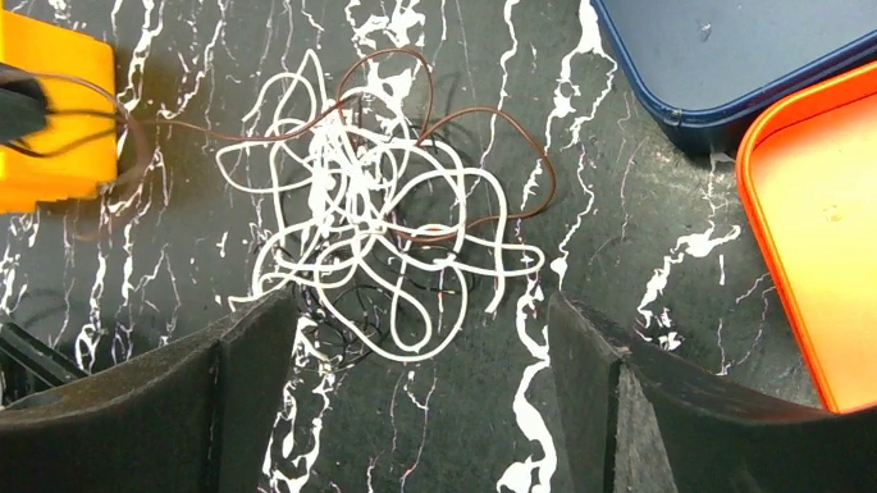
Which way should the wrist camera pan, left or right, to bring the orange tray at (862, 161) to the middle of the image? right
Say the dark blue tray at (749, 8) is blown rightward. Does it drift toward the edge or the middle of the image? the edge
